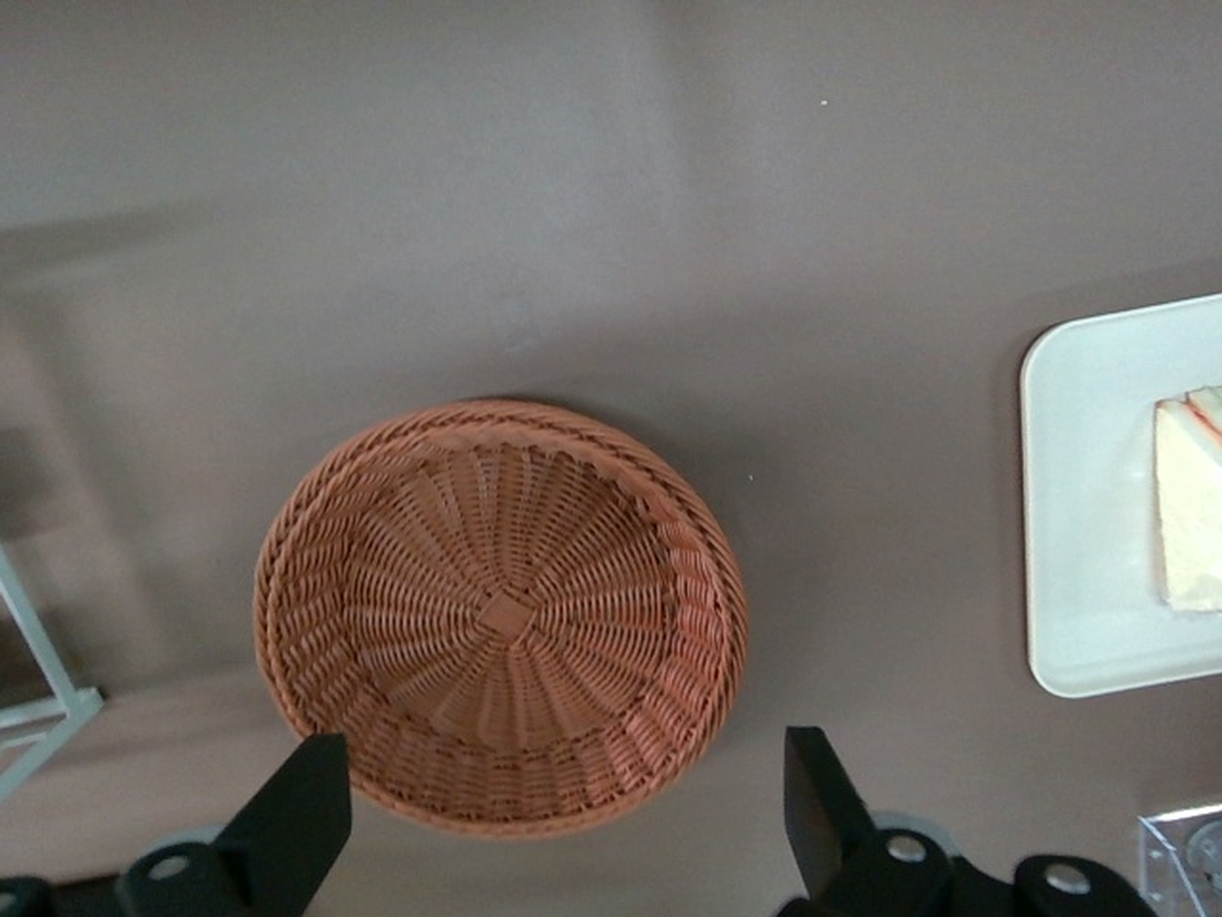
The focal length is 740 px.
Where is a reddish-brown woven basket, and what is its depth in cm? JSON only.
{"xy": [499, 597], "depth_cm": 48.8}
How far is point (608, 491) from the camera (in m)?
0.465
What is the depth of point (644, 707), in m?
0.505
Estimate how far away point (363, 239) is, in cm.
43.4
